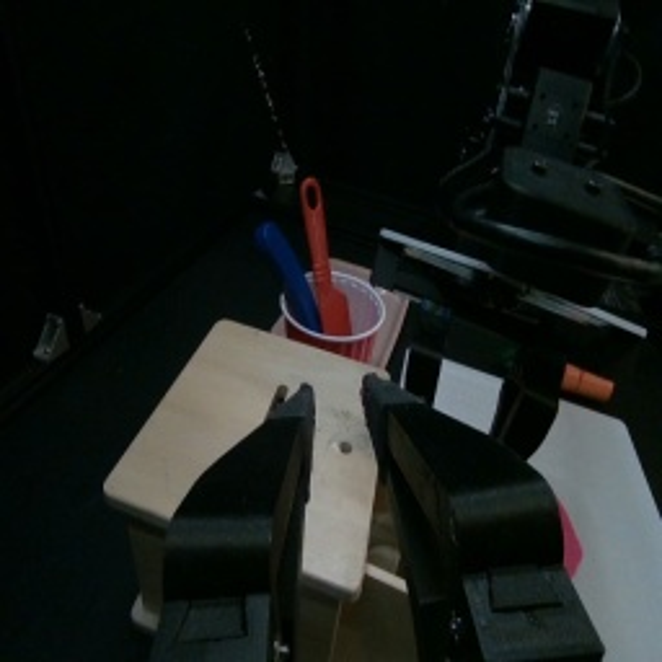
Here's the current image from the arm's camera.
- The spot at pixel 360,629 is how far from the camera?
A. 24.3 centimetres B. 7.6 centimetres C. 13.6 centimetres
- A
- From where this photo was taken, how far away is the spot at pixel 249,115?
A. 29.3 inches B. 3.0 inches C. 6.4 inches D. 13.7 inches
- A
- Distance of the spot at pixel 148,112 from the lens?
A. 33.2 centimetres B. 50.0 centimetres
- B
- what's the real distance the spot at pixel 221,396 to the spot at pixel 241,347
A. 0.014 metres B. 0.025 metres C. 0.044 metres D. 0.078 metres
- C
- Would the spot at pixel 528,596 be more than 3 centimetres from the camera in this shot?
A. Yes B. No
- A
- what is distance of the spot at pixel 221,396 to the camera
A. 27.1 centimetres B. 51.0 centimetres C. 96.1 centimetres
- A
